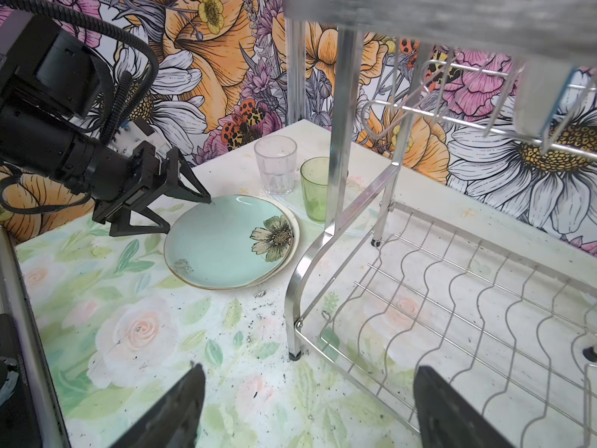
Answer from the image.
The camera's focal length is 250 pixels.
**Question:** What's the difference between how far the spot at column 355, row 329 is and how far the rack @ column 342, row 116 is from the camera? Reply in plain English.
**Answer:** Just about 154 mm.

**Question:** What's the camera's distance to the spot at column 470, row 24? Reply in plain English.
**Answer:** Maybe 64 mm.

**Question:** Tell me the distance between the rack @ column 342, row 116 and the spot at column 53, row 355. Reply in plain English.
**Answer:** About 435 mm, straight-line.

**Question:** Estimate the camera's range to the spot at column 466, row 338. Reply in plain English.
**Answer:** About 322 mm.

